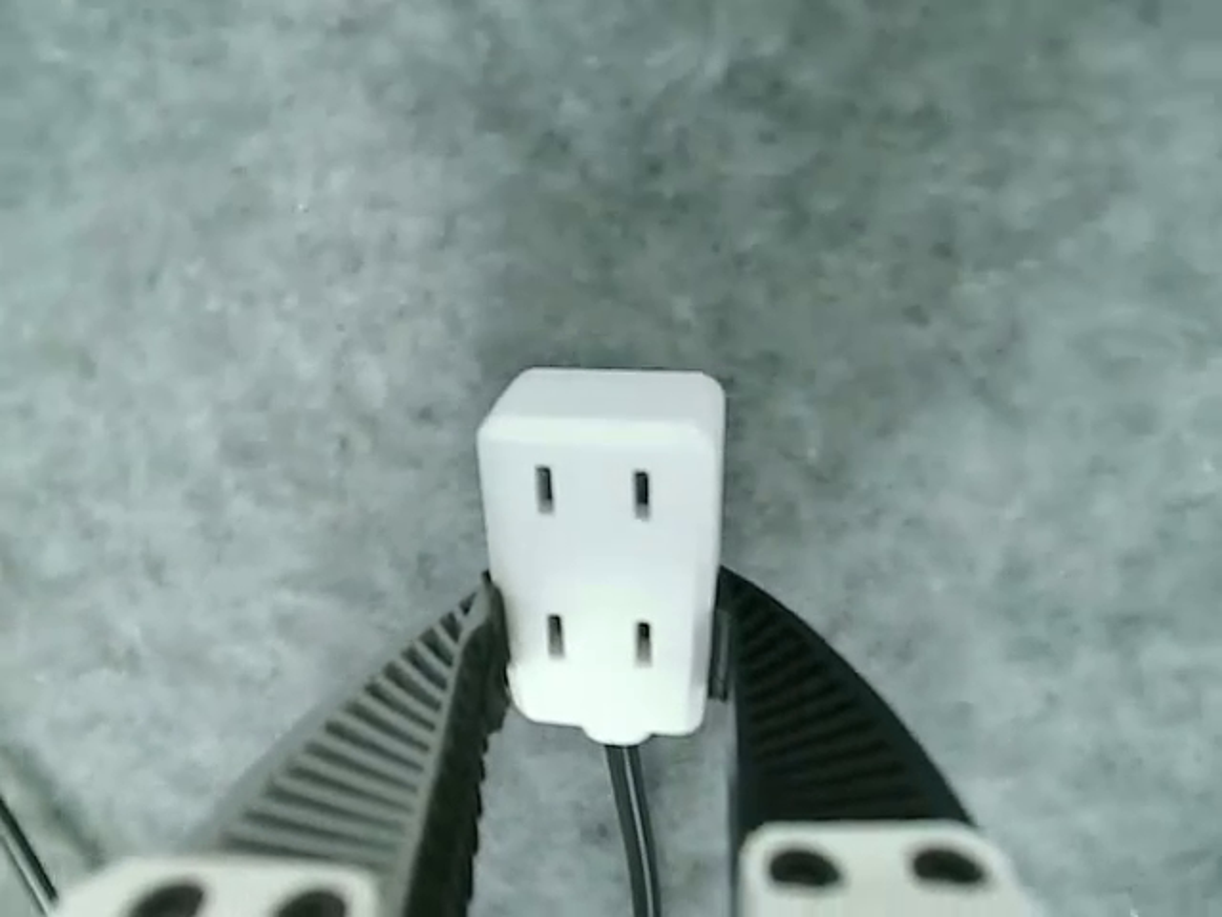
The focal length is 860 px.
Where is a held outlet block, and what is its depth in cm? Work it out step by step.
Pixel: (602, 461)
Edges: (488, 554), (719, 559)
Size in pixels = sqrt((719 - 488)^2 + (559 - 554)^2) = 231 px
True size: about 3.0 cm
Distance from the camera = focal length * true size / size in pixels = 860 * 3.0 / 231 = 11.2 cm
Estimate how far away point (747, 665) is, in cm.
10.0
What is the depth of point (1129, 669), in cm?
13.9
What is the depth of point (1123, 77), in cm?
10.2
